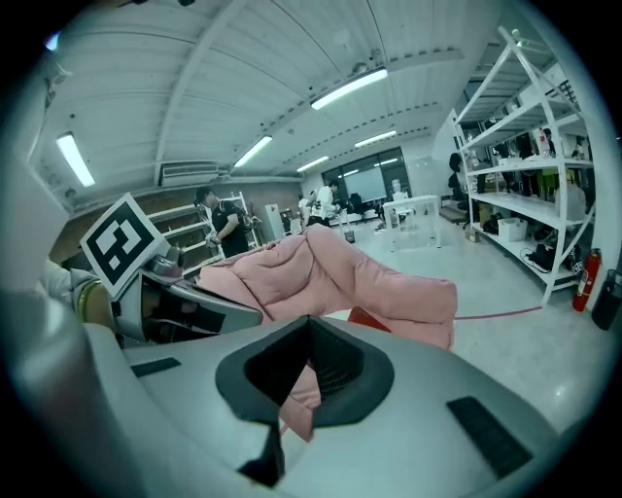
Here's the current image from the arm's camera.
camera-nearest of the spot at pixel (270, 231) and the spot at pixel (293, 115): The spot at pixel (293, 115)
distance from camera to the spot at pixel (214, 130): 1.95 metres
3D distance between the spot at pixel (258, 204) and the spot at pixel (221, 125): 2.61 metres
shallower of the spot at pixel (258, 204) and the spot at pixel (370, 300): The spot at pixel (370, 300)
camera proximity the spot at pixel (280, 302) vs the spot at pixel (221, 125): The spot at pixel (280, 302)
